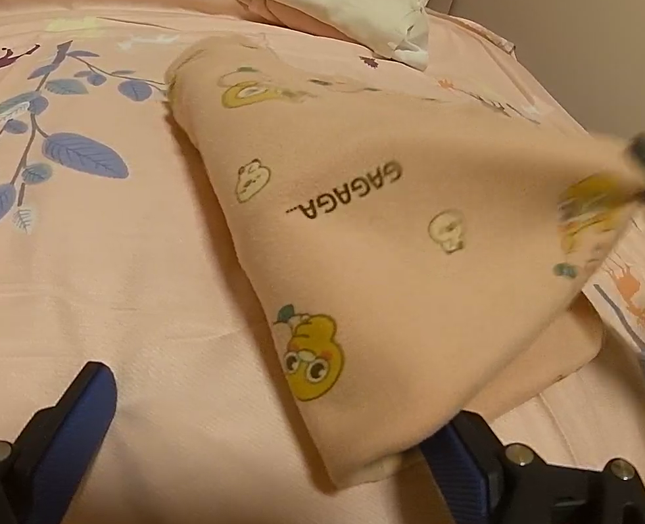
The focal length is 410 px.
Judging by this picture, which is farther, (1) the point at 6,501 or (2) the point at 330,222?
(2) the point at 330,222

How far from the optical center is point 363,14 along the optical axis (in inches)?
18.18

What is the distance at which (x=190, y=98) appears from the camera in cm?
17.9

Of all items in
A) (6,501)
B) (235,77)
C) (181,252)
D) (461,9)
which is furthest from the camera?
(461,9)

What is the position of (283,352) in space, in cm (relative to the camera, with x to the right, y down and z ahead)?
(-1.0, 2.4, 10.5)

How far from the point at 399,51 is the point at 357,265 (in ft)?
1.61

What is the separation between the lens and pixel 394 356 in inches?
3.50

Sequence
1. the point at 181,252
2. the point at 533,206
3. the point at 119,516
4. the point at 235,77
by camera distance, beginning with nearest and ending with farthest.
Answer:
the point at 119,516 → the point at 533,206 → the point at 181,252 → the point at 235,77

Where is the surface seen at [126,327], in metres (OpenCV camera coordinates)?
(-0.055, 0.019, 0.105)

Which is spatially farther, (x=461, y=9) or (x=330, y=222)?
(x=461, y=9)

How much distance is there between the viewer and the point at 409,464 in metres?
0.10

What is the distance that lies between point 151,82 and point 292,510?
27.5 centimetres

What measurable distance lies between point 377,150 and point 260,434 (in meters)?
0.08

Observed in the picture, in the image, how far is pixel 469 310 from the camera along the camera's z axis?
92mm

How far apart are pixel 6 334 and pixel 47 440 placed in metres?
0.04

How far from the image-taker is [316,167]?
0.391 ft

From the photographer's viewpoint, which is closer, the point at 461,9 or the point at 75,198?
the point at 75,198

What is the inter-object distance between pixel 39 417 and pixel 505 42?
1058mm

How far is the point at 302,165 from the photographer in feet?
0.40

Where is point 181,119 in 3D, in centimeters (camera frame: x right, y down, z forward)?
(-7.1, -7.4, 19.0)

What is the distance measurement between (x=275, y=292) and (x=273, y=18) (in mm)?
518

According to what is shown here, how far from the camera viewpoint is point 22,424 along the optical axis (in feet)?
0.24

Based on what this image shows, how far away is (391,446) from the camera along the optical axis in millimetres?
83
